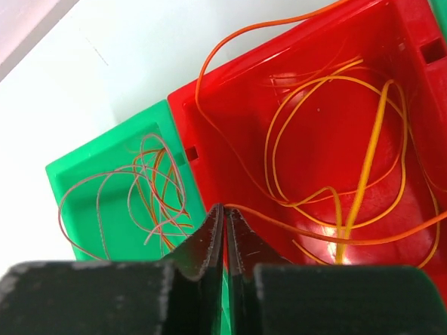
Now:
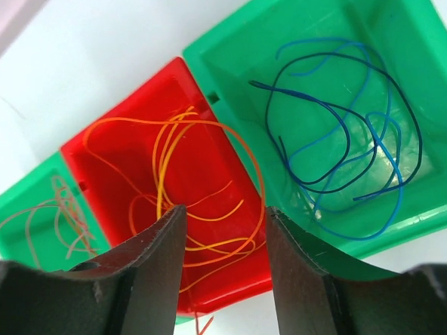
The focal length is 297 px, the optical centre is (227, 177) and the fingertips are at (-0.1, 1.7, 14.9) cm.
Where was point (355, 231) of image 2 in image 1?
out of view
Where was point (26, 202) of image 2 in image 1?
[103, 163]
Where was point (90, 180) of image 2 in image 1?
[201, 147]
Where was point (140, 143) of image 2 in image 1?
[254, 111]
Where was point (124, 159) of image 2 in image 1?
[236, 129]
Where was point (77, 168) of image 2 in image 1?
[189, 127]
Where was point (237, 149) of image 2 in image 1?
out of view
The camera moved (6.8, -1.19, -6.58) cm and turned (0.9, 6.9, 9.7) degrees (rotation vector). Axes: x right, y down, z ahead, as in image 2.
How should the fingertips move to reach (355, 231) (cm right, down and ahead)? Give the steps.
In image 1: out of view, so can't triangulate
Estimated depth ≈ 20.8 cm
Right of the camera = (x - centre x) × depth / focal length = (355 - 227) × 20.8 / 297 = 9.0 cm
Down from the camera = (y - centre y) × depth / focal length = (231 - 177) × 20.8 / 297 = 3.8 cm
From the fingertips = (right, down, depth) - fingertips = (9.0, 3.8, 20.8) - (-0.1, 1.7, 14.9) = (9.1, 2.1, 5.9) cm
Between the fingers? no
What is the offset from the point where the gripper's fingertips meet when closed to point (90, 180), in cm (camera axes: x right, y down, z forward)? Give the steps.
In image 1: (201, 147)
Lens distortion: small
Corrected for the turn = (201, 147) rotated by (-0.9, -6.9, -9.7) degrees = (160, 159)
Parallax in x = 160 - 90 = 70 px
Pixels from centre = 160 - 227 = -67 px
Depth = (focal length × move right - pixels from centre × move ahead) / parallax = (297 × 6.8 - (-67) × (-6.58)) / 70 = (2019.6 - 440.86) / 70 = 1578.74 / 70 = 22.6 cm
Right of the camera = (x - centre x) × depth / focal length = (90 - 227) × 22.6 / 297 = -10.4 cm
Down from the camera = (y - centre y) × depth / focal length = (180 - 177) × 22.6 / 297 = 0.2 cm
From the fingertips = (right, down, depth) - fingertips = (-10.4, 0.2, 22.6) - (-0.1, 1.7, 14.9) = (-10.3, -1.5, 7.7) cm
Between the fingers? no
